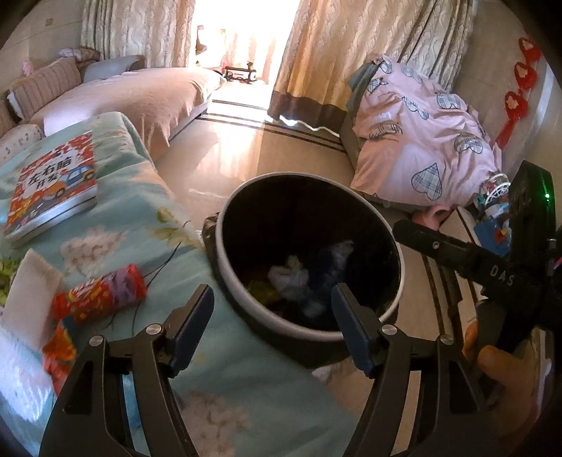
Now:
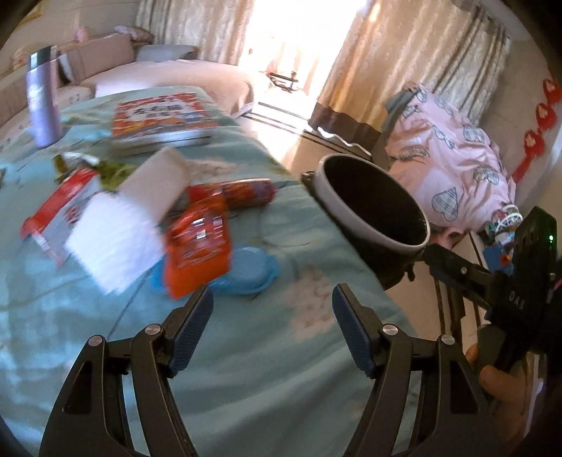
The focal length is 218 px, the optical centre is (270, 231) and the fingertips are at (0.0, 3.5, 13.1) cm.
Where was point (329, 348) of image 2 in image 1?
out of view
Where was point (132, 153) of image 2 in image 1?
[25, 242]
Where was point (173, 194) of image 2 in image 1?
[42, 313]
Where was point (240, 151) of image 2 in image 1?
[124, 211]
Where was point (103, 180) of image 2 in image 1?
[4, 290]
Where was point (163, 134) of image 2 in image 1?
[42, 215]
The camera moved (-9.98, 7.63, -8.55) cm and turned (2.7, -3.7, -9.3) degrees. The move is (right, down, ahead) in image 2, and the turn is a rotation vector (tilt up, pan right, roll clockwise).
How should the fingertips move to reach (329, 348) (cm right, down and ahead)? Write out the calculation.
Same point in image 1: out of view, so can't triangulate
Depth ≈ 15.1 cm
Right of the camera ≈ 4.7 cm
Down from the camera ≈ 9.3 cm
From the fingertips = (right, down, depth) - fingertips = (4.7, 9.3, 15.1) - (0.0, 3.5, 13.1) = (4.7, 5.8, 2.0) cm
Between the fingers? no
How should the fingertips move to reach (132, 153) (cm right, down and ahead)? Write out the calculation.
Same point in image 1: (25, 242)
Lens distortion: too large to triangulate
Depth ≈ 23.5 cm
Right of the camera ≈ -18.6 cm
Down from the camera ≈ -10.4 cm
From the fingertips = (right, down, depth) - fingertips = (-18.6, -10.4, 23.5) - (0.0, 3.5, 13.1) = (-18.6, -13.9, 10.4) cm
Between the fingers? no
